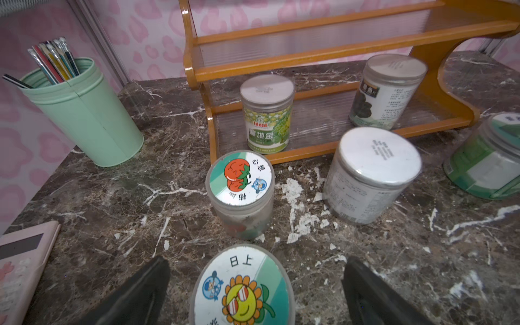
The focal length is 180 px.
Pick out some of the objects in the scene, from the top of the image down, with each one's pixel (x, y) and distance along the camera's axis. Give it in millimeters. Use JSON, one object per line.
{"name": "wooden shelf rack", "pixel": [453, 16], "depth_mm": 300}
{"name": "pen", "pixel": [51, 77], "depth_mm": 278}
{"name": "white lidded can", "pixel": [389, 82], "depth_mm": 278}
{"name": "green labeled can", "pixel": [267, 100], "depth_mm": 257}
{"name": "mint green bucket", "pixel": [85, 107], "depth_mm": 283}
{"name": "white lidded can", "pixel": [370, 167], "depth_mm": 195}
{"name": "sunflower lid can", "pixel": [240, 186], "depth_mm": 207}
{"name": "sunflower lid can", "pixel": [245, 284], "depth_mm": 144}

